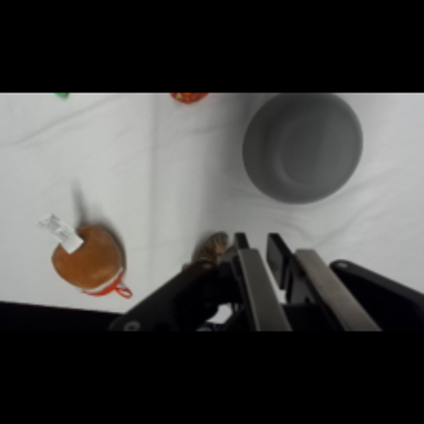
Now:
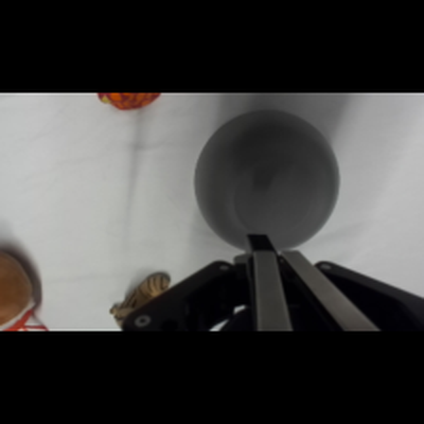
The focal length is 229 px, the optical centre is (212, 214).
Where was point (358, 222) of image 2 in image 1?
[380, 172]
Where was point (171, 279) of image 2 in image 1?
[229, 237]
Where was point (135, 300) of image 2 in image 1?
[203, 256]
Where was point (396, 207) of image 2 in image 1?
[411, 155]
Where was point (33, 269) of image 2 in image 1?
[119, 241]
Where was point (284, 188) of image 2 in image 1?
[319, 144]
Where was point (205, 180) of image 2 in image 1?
[254, 149]
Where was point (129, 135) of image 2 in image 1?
[190, 123]
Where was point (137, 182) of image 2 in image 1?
[198, 160]
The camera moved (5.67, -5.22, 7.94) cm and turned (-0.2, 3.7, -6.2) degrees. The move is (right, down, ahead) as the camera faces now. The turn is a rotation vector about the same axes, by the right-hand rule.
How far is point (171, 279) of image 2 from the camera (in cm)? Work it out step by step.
Same point in image 1: (229, 237)
Lens distortion: small
Corrected for the turn = (229, 237) rotated by (0.2, -3.7, 6.2) degrees = (212, 237)
Shift in y = 237 - 279 = -42 px
Pixels from centre = 237 - 214 = 23 px
Depth = (focal length * move down - pixels from centre * move ahead) / shift = (229 * (-5.22) - 23 * 7.94) / (-42) = (-1195.38 - 182.62) / (-42) = -1378 / (-42) = 32.8 cm
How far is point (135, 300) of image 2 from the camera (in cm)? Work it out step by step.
Same point in image 1: (203, 256)
Lens distortion: small
Corrected for the turn = (203, 256) rotated by (0.2, -3.7, 6.2) degrees = (184, 253)
Shift in x = 184 - 135 = 49 px
Pixels from centre = 184 - 212 = -28 px
Depth = (focal length * move right - pixels from centre * move ahead) / shift = (229 * 5.67 - (-28) * 7.94) / 49 = (1298.43 - (-222.32)) / 49 = 1520.75 / 49 = 31.0 cm
